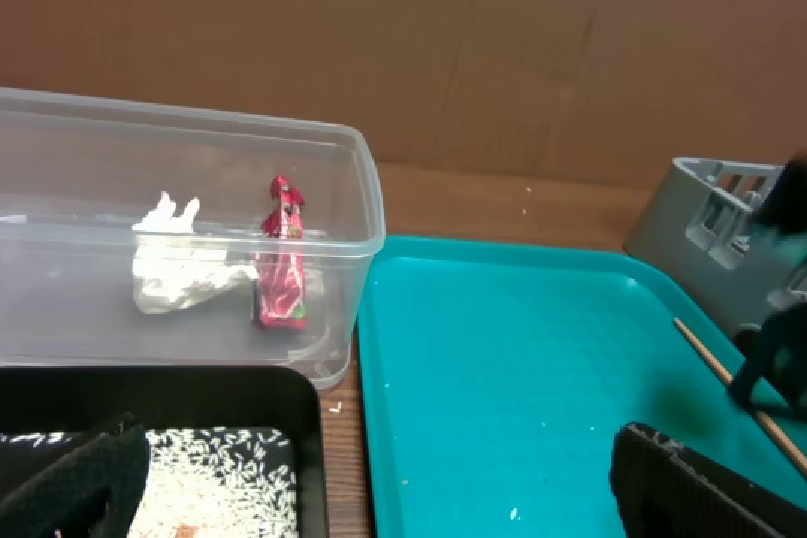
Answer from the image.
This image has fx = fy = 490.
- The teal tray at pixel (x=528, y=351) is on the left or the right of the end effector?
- right
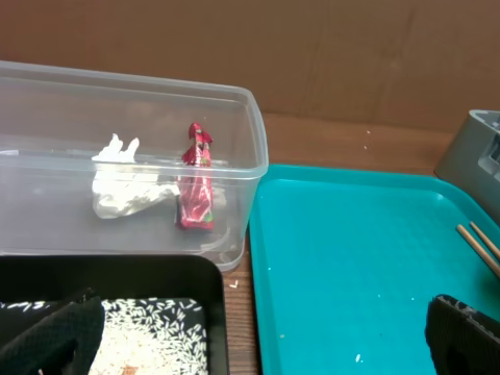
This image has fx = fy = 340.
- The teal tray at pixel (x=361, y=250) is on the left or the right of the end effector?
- right
